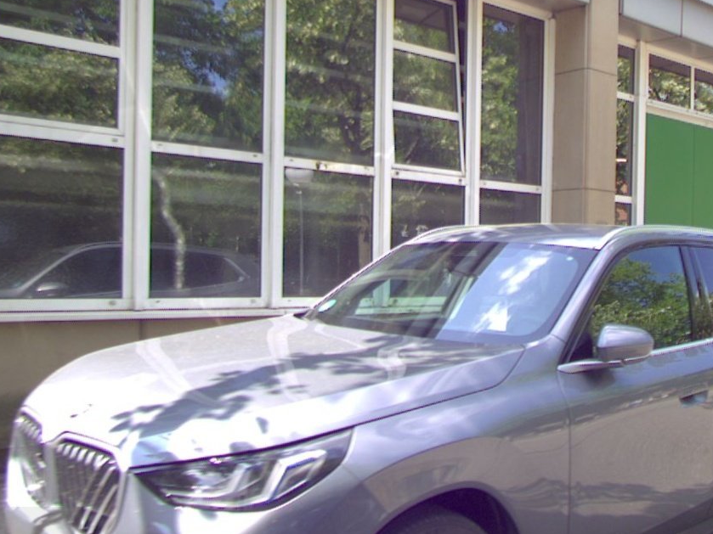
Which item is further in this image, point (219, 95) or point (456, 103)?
point (456, 103)

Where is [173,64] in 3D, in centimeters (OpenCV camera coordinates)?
(-141, -153, 667)

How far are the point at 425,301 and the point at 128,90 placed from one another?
3.61m

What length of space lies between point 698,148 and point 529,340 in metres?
9.09

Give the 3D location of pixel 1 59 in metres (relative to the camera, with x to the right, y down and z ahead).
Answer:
(-2.56, -1.44, 6.26)

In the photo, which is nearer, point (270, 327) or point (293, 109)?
point (270, 327)

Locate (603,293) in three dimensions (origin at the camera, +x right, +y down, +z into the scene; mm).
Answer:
(977, 100, 3270)

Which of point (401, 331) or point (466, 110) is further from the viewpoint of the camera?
point (466, 110)

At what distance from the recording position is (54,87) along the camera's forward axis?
643cm

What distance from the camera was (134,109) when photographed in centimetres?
639

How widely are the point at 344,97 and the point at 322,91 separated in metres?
0.29

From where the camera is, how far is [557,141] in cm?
916

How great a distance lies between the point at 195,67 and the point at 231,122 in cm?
153

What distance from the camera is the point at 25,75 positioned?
6346 millimetres

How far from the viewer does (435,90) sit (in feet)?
28.5

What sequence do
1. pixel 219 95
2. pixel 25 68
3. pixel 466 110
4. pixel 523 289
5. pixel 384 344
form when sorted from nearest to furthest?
pixel 384 344, pixel 523 289, pixel 25 68, pixel 219 95, pixel 466 110

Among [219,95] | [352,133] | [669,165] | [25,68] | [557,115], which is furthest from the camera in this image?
[669,165]

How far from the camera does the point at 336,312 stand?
4.22 m

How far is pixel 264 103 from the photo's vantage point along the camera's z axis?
22.7 feet

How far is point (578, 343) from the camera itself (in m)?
3.14

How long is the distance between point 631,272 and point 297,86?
4.21 m

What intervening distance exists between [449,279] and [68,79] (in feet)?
12.9

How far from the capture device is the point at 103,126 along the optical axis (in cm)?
622
